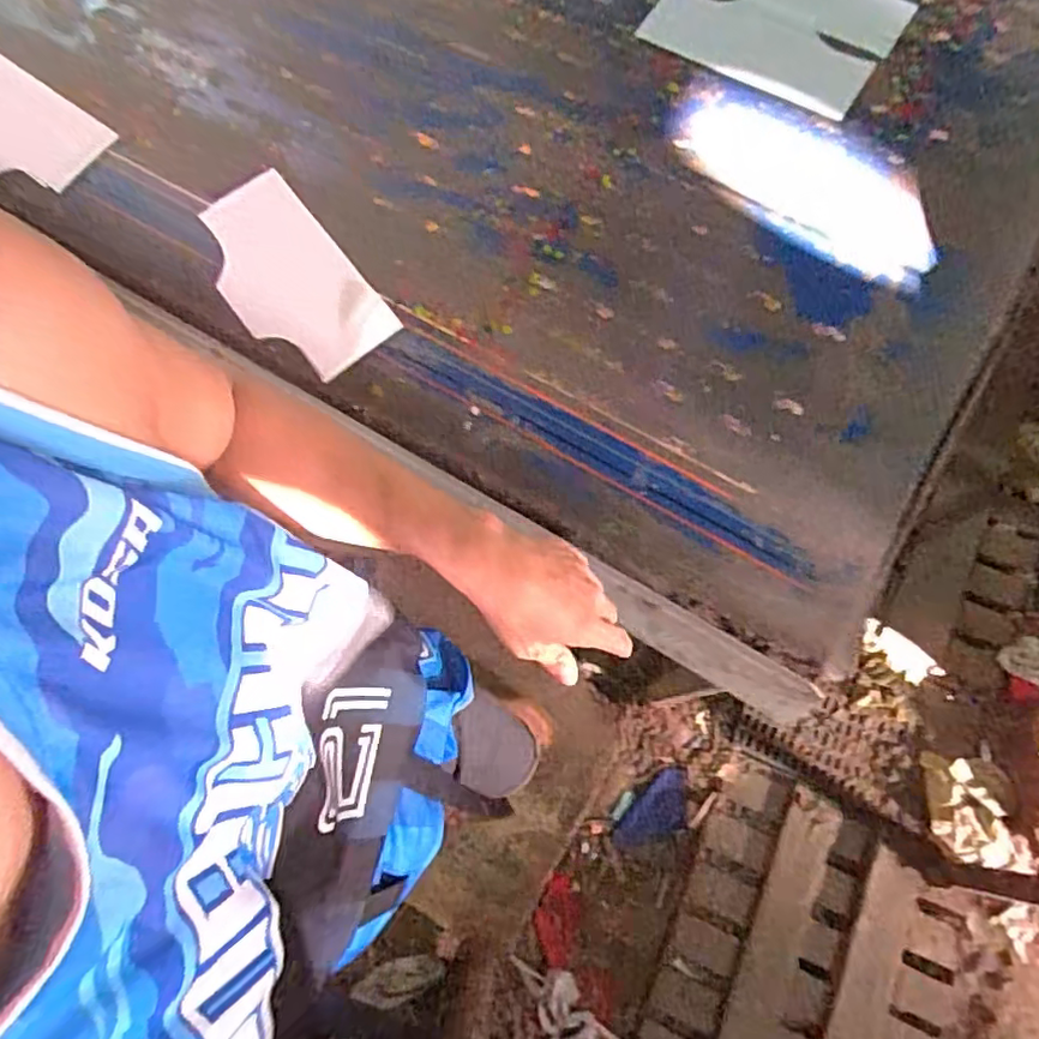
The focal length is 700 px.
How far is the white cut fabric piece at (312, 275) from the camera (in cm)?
81.0
